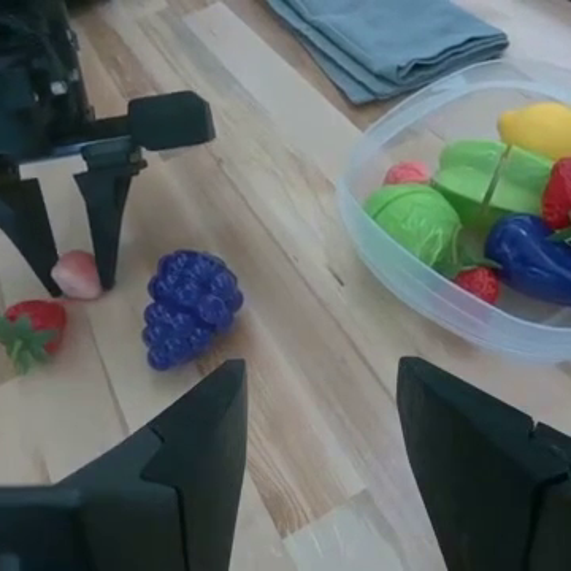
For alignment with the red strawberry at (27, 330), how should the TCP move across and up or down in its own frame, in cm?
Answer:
14.5 to the left, then 6.4 down
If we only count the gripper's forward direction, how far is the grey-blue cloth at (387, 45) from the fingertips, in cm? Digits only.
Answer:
34.7
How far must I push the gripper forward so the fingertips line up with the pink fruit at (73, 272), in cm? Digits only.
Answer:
18.6
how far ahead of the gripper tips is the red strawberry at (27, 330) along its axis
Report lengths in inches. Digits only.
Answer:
6.2
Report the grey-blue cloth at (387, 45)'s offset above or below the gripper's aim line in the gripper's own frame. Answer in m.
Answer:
0.093 up
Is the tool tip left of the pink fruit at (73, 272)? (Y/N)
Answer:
N
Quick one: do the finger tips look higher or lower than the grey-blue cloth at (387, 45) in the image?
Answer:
lower
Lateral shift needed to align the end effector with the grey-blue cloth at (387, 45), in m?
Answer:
0.078 to the right
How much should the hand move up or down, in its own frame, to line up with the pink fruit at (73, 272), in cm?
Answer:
4.0 down
